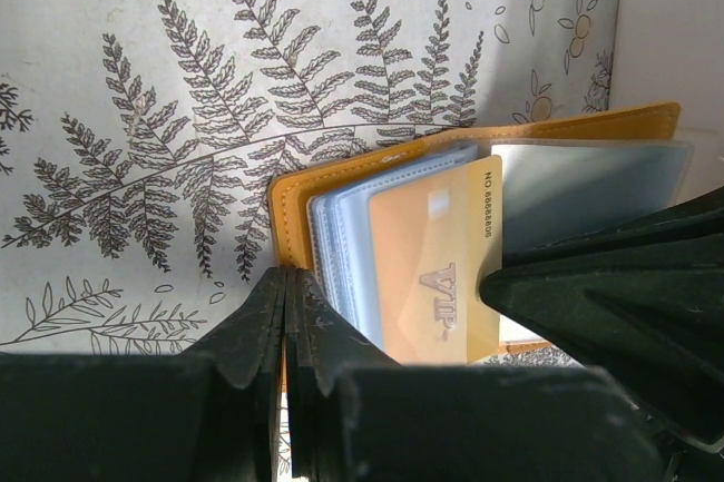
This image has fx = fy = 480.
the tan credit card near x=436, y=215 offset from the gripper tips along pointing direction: 2 cm.
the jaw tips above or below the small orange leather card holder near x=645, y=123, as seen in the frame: Below.
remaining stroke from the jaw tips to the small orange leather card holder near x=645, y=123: 6 cm.
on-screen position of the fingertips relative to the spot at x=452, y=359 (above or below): Above.
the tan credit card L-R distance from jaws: 5 cm to the right.
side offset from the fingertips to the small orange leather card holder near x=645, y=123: 13 cm to the right.
